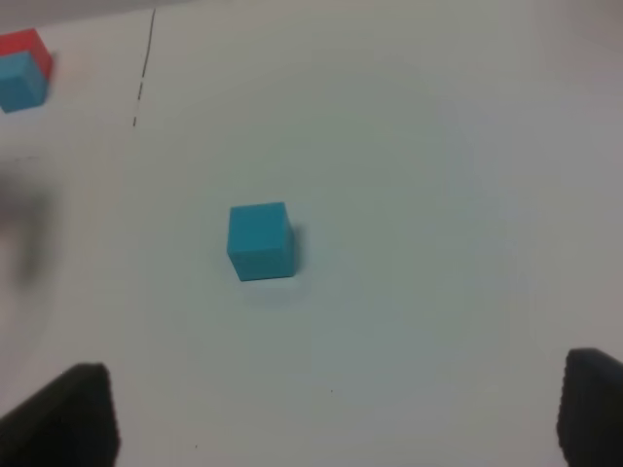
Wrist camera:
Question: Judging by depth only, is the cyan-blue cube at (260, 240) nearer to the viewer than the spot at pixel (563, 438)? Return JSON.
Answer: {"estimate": false}

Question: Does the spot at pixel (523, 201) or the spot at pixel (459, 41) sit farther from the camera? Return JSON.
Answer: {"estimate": "spot at pixel (459, 41)"}

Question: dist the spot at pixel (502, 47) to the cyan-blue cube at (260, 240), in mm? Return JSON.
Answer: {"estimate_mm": 320}

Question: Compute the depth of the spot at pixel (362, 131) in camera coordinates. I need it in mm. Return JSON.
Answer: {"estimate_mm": 513}

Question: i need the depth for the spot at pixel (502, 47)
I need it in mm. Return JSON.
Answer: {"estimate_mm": 557}

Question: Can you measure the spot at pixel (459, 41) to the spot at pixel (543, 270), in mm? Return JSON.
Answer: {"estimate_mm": 271}

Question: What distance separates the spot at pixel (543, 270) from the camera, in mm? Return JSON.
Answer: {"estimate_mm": 402}

